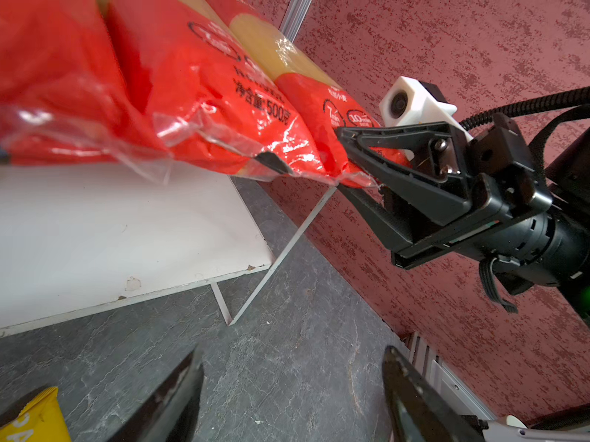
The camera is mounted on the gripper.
What's the extra depth of pixel (320, 230) beyond pixel (6, 373) (centimetres)? 48.8 cm.
Does the camera see pixel (56, 423) at a greater distance than pixel (525, 288)? Yep.
Pixel (325, 241) is how far from the camera (centimetres)? 74.3 cm.
Under 50 cm from the camera, pixel (214, 347)? Yep.
distance camera pixel (90, 341)
Report lengths in centimetres. 30.5 cm.
